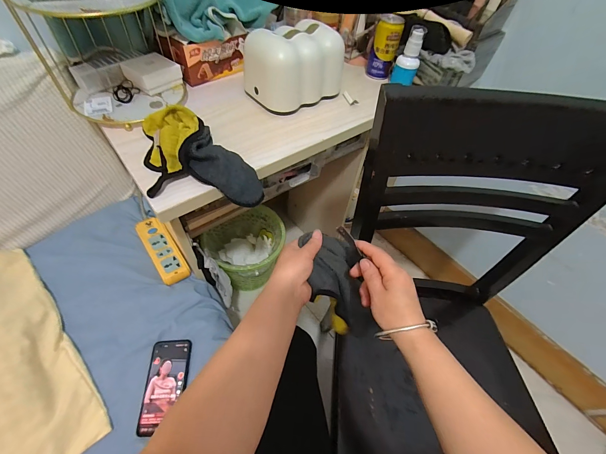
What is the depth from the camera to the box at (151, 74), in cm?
54.5
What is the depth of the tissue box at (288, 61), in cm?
55.4
